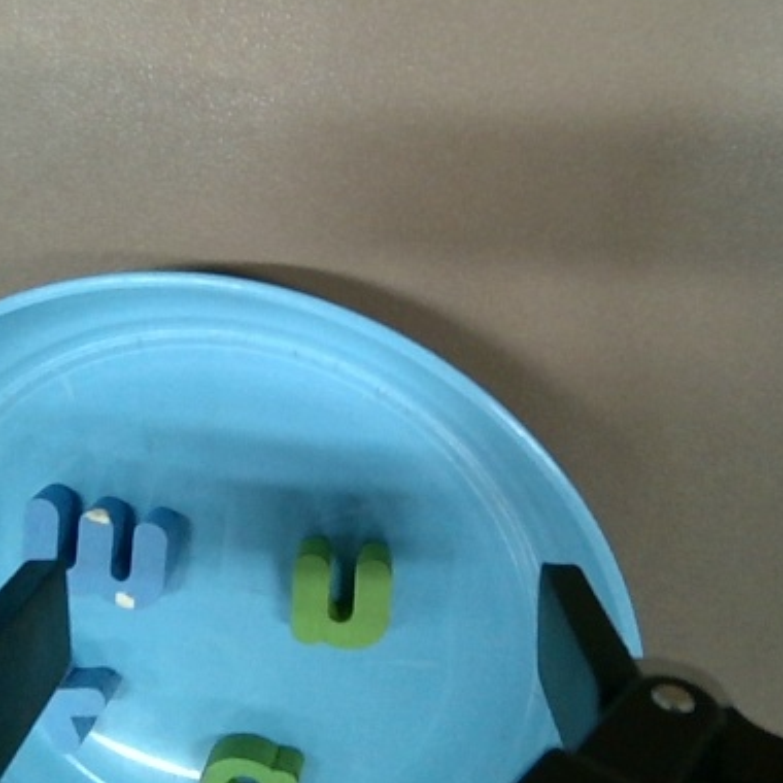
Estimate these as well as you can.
[INFO] Euclidean distance to the bright blue round plate near x=237, y=404 from fingertips (centimetres): 4.8
